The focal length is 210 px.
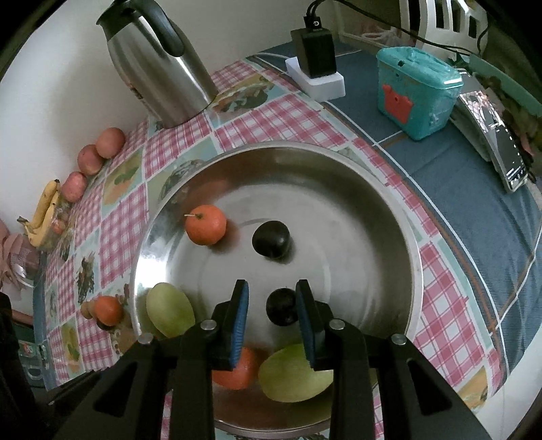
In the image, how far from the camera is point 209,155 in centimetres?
23.2

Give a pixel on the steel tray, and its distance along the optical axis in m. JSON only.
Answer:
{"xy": [399, 216], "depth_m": 0.115}

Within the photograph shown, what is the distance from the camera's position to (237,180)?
18.9 centimetres

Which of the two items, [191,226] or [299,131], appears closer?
[191,226]

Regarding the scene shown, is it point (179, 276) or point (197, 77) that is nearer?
point (179, 276)

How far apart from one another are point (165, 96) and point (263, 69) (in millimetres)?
181

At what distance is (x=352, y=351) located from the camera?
0.061 meters

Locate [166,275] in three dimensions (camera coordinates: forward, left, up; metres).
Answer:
(0.181, 0.101, -0.041)

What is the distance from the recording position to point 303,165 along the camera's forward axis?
164mm

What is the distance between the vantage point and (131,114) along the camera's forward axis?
0.343 meters

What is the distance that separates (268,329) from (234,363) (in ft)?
0.281

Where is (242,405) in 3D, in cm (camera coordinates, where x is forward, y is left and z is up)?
(11.3, 2.0, -12.8)

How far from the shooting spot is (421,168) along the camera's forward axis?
15.5 cm

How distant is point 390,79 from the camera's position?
0.435 ft

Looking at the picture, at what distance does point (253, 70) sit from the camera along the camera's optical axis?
300 mm

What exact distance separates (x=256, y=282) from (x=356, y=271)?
7.7cm

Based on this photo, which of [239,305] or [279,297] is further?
[279,297]

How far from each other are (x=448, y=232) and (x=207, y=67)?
0.508 meters
